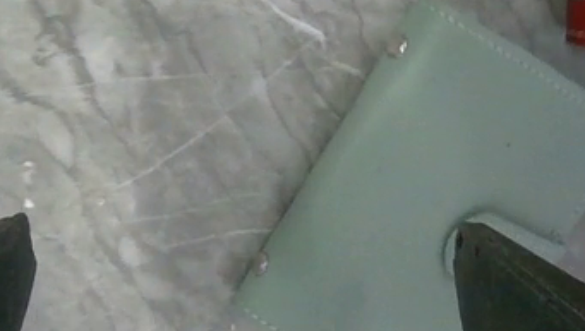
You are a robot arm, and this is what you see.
- the spot at [191, 52] camera depth: 20 cm
- proximity winner the spot at [347, 326] vs the spot at [2, 23]: the spot at [2, 23]
- the spot at [371, 251] camera range: 21 cm
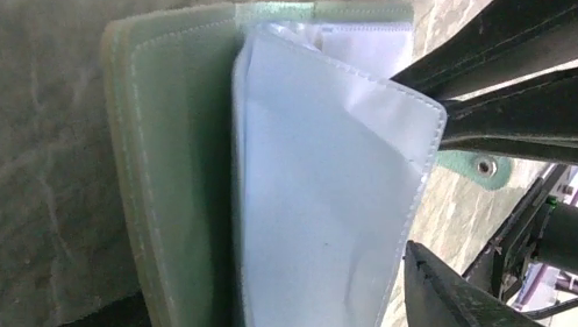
- the spot at [327, 265] camera depth: 10 cm
- the spot at [199, 92] camera range: 9 cm
